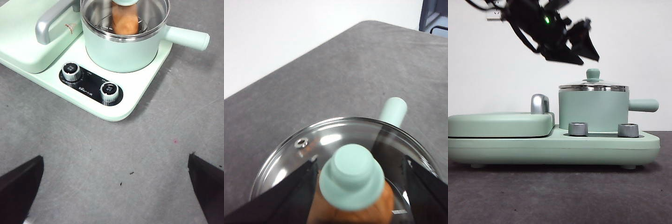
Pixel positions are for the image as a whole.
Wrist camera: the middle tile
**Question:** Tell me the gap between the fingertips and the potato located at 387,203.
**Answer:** Estimated at 0.088 meters.

